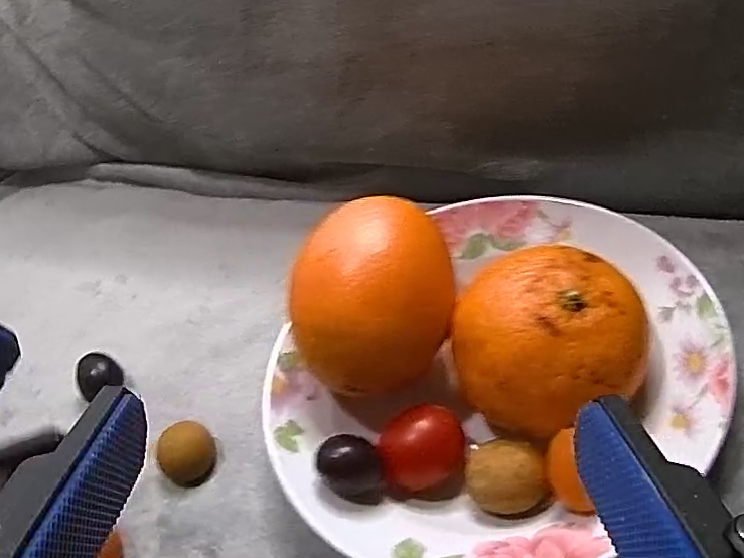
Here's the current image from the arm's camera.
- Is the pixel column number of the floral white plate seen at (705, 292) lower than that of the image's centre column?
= no
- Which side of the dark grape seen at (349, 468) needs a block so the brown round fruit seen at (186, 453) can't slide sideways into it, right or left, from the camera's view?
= left
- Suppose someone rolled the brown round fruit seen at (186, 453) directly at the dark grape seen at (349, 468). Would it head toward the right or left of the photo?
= right
